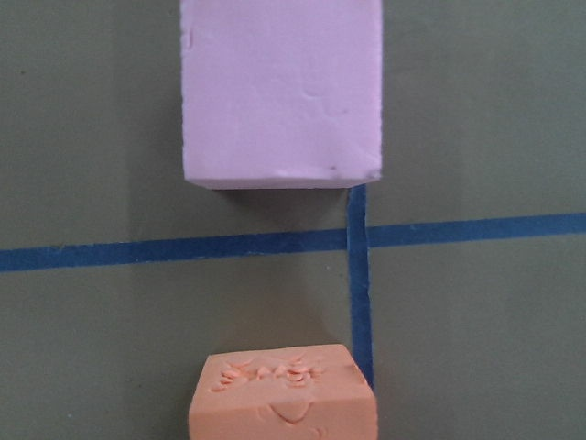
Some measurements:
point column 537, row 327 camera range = 20 cm.
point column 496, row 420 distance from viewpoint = 20 cm.
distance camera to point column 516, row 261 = 20 cm.
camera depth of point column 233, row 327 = 19 cm.
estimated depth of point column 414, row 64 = 19 cm.
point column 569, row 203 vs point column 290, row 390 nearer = Point column 290, row 390.
